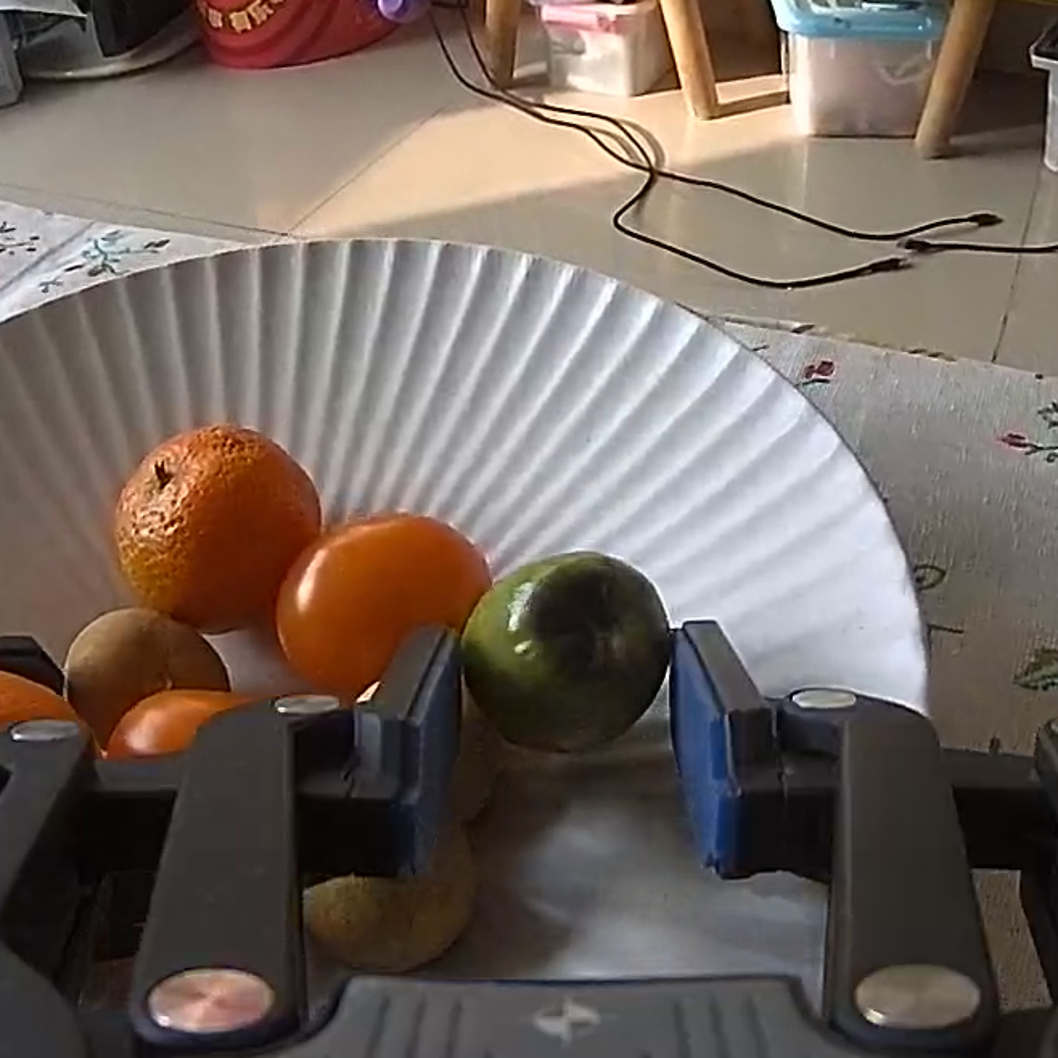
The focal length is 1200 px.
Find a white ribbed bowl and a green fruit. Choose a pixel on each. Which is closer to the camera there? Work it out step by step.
White ribbed bowl: pixel (549, 407), depth ≈ 21.7 cm
Green fruit: pixel (566, 647), depth ≈ 13.7 cm
Comparison: 13.7 < 21.7
Answer: green fruit
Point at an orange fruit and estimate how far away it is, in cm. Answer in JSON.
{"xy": [217, 510], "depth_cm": 18.7}
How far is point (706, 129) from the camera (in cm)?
109.7
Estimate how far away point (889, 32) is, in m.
0.993
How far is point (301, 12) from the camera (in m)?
1.258
